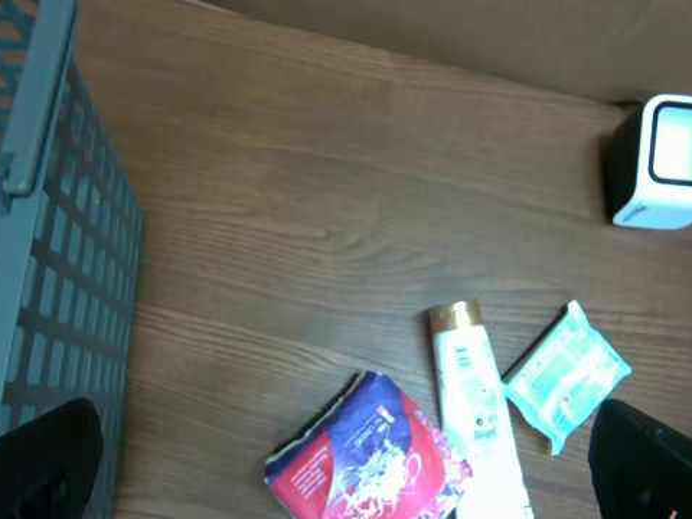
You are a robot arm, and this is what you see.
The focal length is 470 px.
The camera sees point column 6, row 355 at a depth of 18.0 cm.
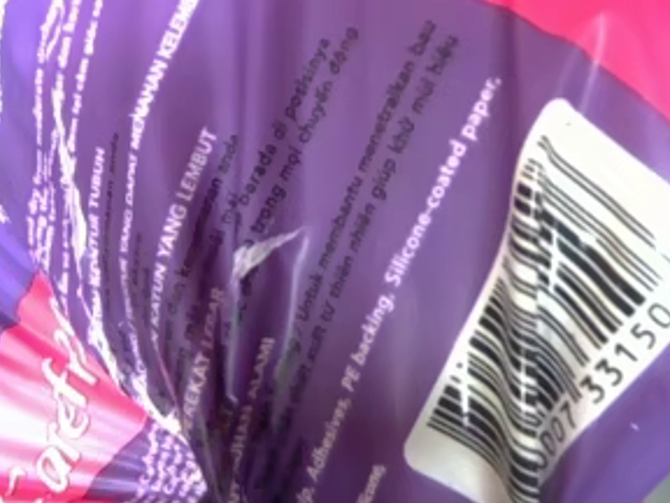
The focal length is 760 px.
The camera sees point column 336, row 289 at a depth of 7.7 cm.
